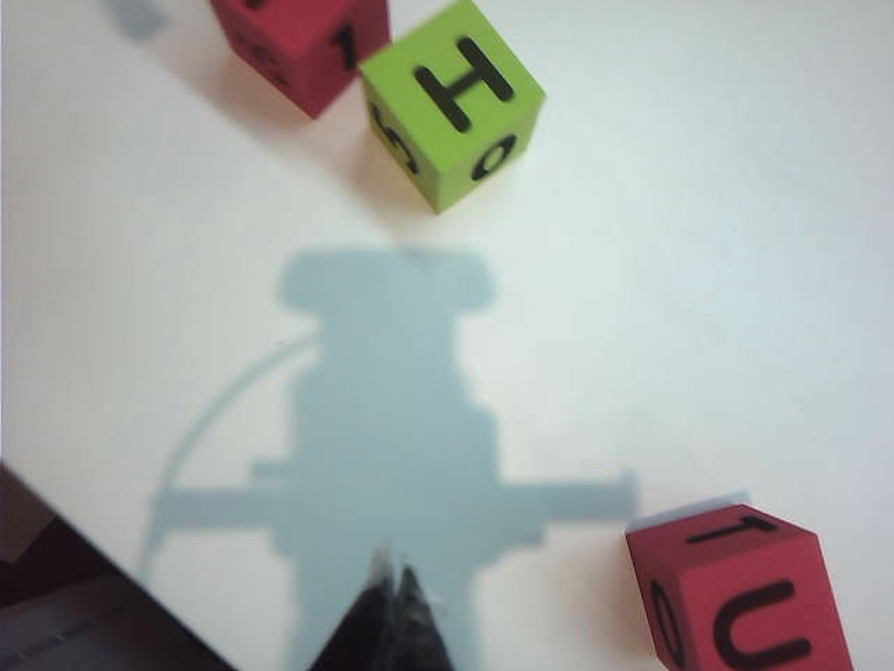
Prompt: If the image were flipped horizontally, which would be further left, the lime green block at pixel <454, 104> or the red block at pixel <734, 580>?
Response: The red block.

Prompt: If y grows downward from the top of the photo, does the red block at pixel <734, 580> have a smaller y than the lime green block at pixel <454, 104>?
Response: No.

Prompt: Which would survive longer if the image were gradually cropped from the right: the red block at pixel <734, 580> or the lime green block at pixel <454, 104>?
Response: The lime green block.

